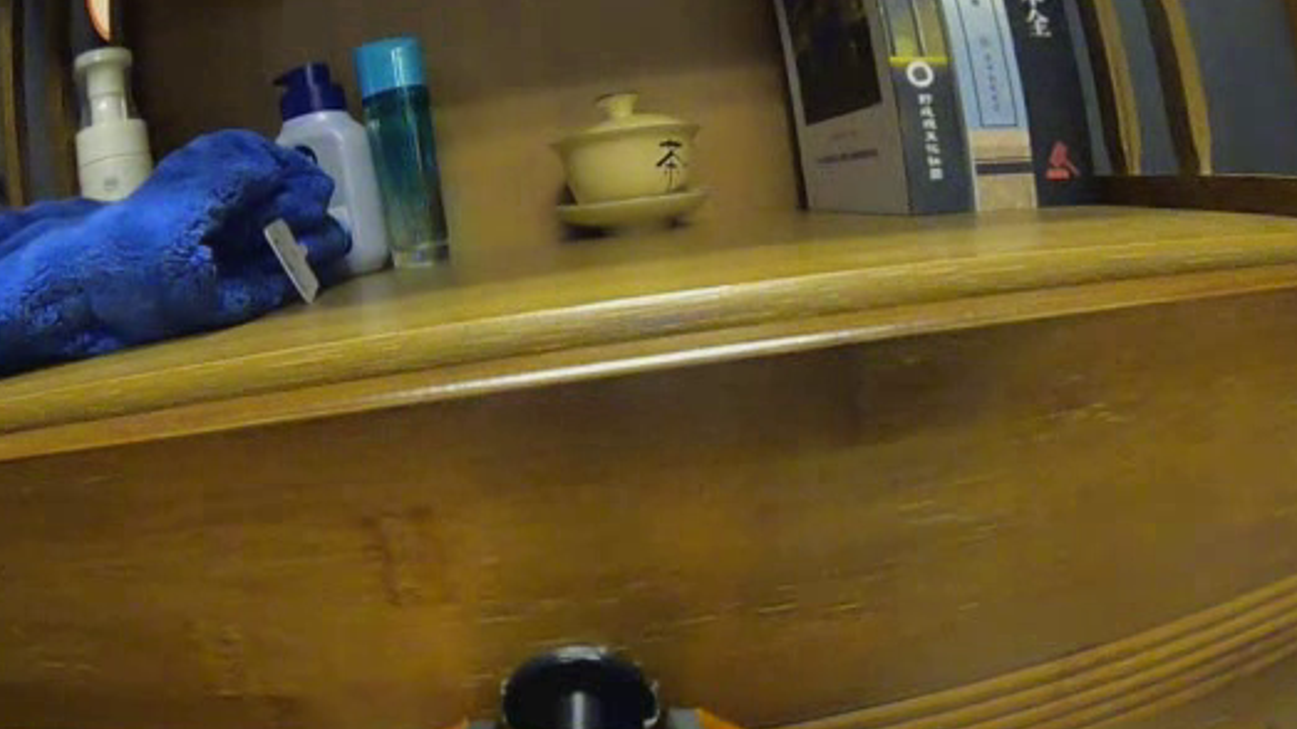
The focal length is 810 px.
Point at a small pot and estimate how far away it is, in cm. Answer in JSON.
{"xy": [631, 152], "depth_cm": 41.8}
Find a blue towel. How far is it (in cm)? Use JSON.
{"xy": [58, 281], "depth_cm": 21.4}
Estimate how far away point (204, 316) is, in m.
0.233
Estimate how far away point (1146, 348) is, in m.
0.145
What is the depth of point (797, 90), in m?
0.456
